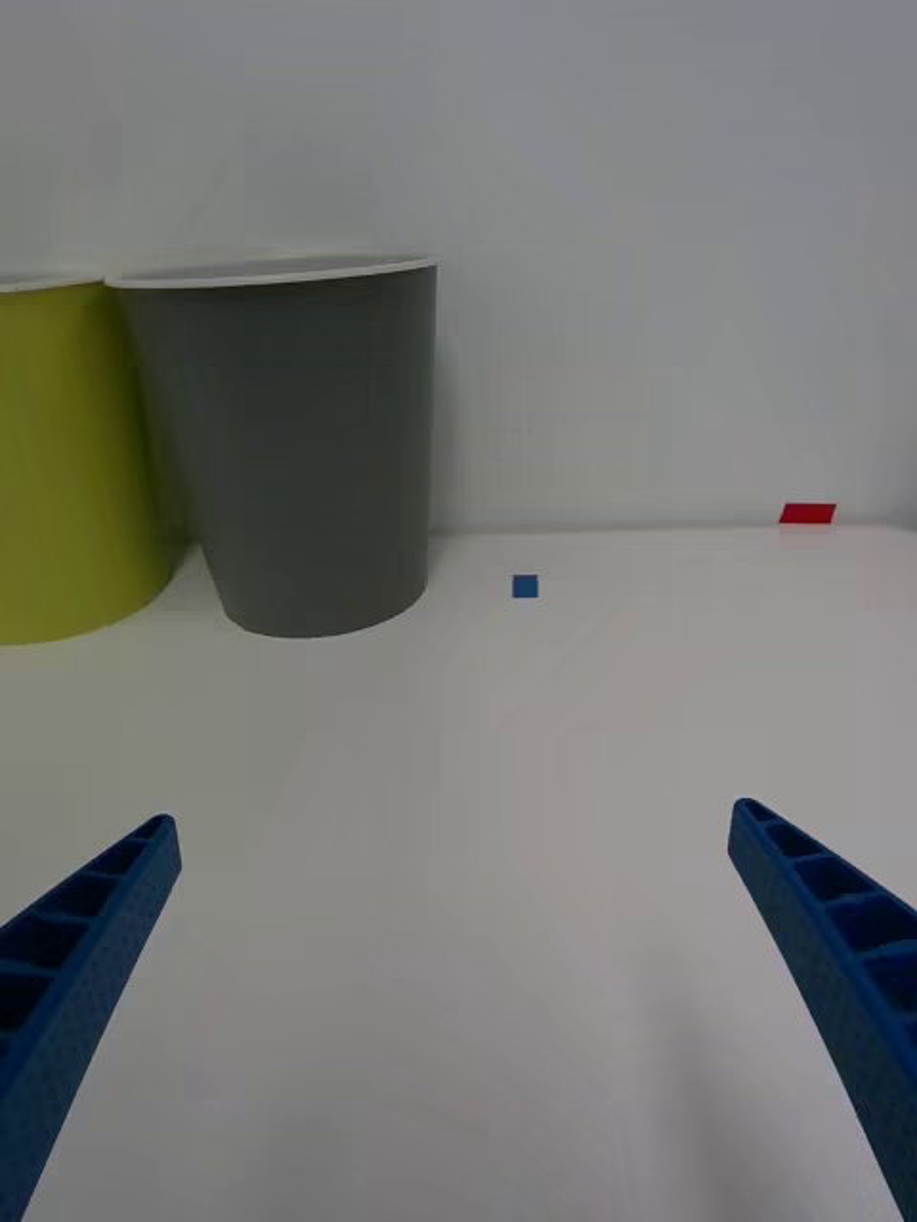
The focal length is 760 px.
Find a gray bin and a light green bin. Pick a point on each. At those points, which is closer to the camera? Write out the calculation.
Gray bin: pixel (316, 457), depth ≈ 46.2 cm
Light green bin: pixel (65, 457), depth ≈ 51.4 cm
Depths: 46.2 < 51.4
Answer: gray bin
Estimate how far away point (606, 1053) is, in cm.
25.4
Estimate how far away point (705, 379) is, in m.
0.586
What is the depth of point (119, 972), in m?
0.131
